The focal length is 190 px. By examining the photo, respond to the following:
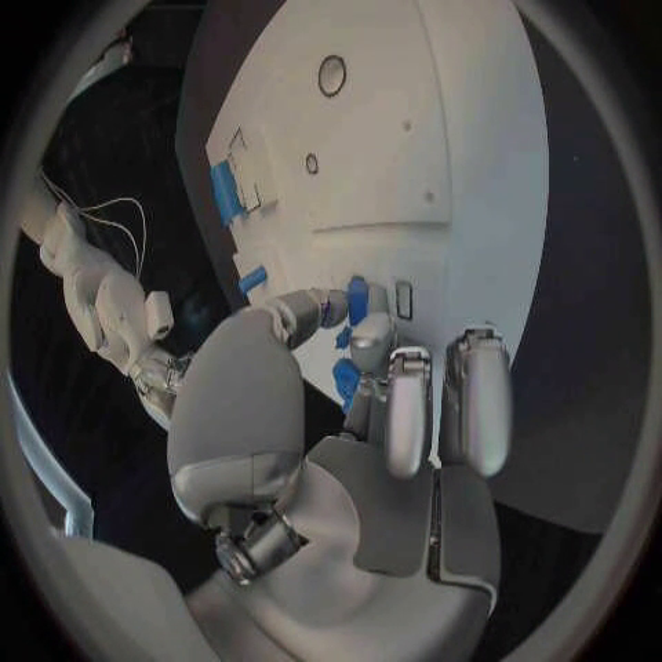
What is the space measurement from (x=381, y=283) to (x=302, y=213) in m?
0.082

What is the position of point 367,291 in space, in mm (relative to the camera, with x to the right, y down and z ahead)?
(23, -22, 132)

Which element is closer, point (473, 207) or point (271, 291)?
point (473, 207)

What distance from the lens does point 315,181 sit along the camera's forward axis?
0.121m

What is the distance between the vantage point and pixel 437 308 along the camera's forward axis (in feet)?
0.355

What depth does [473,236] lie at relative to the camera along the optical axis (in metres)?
0.075

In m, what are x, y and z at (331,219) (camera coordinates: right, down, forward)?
(-0.002, -0.065, 0.129)

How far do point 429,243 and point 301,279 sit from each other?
137mm

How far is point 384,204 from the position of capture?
98 millimetres

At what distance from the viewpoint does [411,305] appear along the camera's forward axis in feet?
0.395

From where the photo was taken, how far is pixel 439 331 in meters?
0.114

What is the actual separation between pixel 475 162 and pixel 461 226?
1.08 inches

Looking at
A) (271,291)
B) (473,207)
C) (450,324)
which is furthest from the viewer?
(271,291)

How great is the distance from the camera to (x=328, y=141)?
97 mm

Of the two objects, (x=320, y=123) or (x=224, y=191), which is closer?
(x=320, y=123)

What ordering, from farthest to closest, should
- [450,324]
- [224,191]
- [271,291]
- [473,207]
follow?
[271,291]
[224,191]
[450,324]
[473,207]

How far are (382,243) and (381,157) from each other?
0.141 feet

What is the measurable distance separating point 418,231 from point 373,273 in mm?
43

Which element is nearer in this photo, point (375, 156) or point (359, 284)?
point (375, 156)

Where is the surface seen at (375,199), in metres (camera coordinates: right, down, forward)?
(0.024, -0.062, 0.099)

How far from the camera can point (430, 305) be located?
111mm

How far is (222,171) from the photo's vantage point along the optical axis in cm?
17.1

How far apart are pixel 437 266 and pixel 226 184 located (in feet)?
0.757
